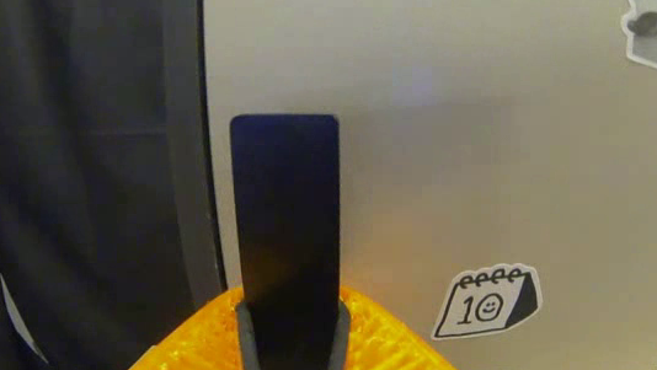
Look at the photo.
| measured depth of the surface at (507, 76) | 4.9 inches |
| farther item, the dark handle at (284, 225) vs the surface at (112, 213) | The surface at (112, 213) |
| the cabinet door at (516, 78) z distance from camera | 4.9 inches |
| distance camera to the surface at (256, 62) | 5.3 inches |
